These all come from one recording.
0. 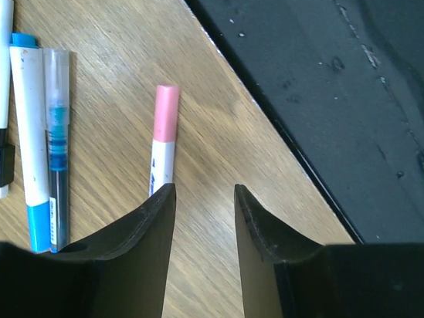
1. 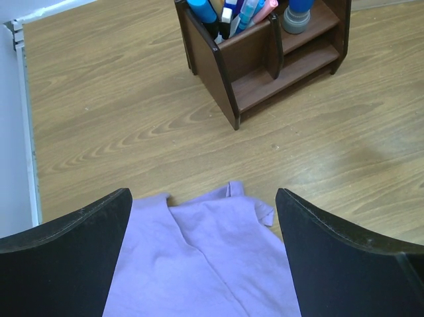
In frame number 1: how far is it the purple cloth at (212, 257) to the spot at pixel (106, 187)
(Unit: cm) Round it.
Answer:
Around 19 centimetres
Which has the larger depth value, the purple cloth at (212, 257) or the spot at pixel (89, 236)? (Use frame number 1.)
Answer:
The purple cloth at (212, 257)
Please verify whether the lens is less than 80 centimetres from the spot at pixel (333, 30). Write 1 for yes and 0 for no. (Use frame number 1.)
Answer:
1
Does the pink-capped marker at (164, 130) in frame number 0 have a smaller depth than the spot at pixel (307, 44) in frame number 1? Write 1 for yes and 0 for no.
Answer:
1
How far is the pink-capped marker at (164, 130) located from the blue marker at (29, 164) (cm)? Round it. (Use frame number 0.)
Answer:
Around 8 centimetres
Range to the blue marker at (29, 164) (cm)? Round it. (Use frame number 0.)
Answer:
Around 17 centimetres
